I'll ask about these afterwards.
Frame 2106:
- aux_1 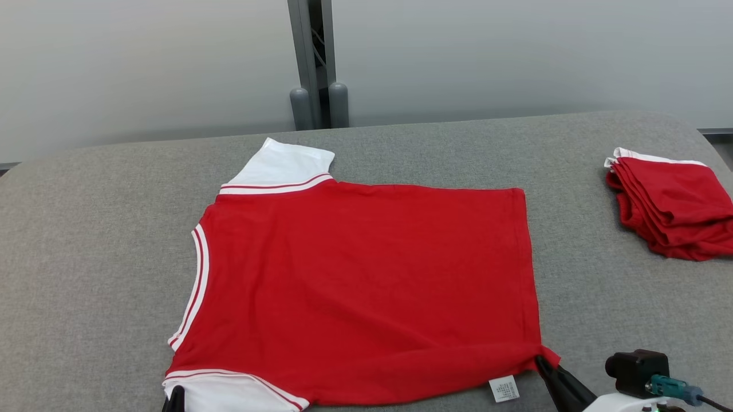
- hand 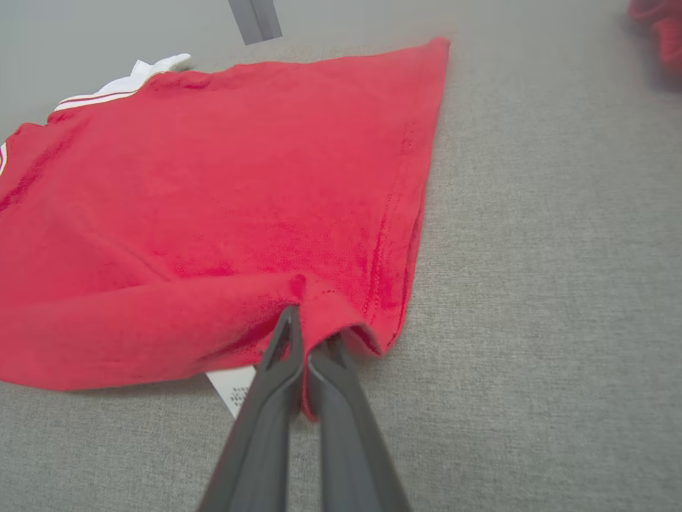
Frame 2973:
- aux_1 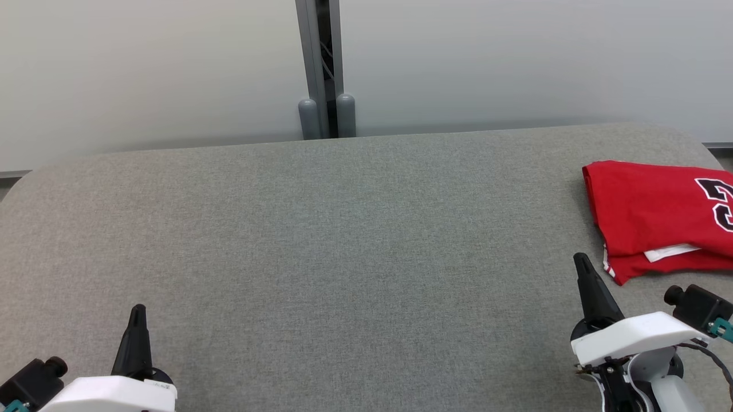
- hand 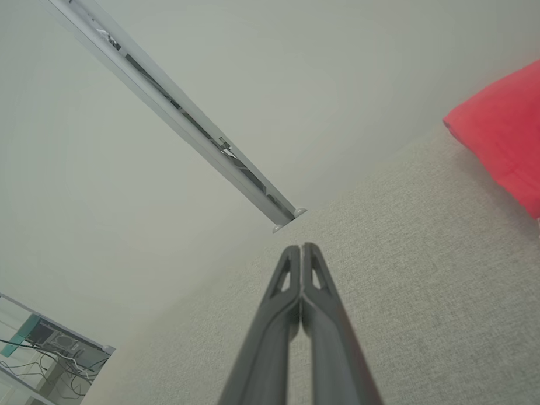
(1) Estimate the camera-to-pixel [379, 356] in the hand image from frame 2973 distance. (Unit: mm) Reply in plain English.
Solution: The distance from the camera to pixel [379, 356] in the hand image from frame 2973 is 177 mm.
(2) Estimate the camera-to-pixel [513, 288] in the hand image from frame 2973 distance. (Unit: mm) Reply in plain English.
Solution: Pixel [513, 288] in the hand image from frame 2973 lies at roughly 149 mm from the camera.
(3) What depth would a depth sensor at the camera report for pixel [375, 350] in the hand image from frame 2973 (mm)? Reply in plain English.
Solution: From the lens, pixel [375, 350] in the hand image from frame 2973 is about 182 mm away.
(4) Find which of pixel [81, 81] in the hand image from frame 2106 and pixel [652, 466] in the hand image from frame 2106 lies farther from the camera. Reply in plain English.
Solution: Of pixel [81, 81] in the hand image from frame 2106 and pixel [652, 466] in the hand image from frame 2106, the camera is farther from pixel [81, 81] in the hand image from frame 2106.
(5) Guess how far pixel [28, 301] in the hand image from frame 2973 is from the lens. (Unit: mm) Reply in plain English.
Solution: The z-distance from the camera to pixel [28, 301] in the hand image from frame 2973 is 1101 mm.
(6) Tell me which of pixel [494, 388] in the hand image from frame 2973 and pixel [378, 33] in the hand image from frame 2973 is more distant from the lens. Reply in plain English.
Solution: Of pixel [494, 388] in the hand image from frame 2973 and pixel [378, 33] in the hand image from frame 2973, the camera is farther from pixel [378, 33] in the hand image from frame 2973.
